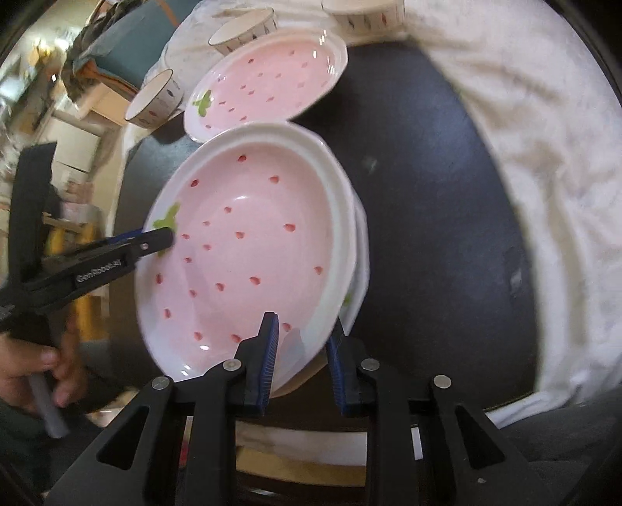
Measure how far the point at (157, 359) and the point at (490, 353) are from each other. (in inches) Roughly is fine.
9
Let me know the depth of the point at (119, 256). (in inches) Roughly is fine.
4
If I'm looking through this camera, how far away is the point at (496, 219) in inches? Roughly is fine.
5
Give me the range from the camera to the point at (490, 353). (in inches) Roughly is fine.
5
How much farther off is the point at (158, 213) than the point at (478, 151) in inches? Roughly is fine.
2
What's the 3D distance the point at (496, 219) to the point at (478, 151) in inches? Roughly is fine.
2
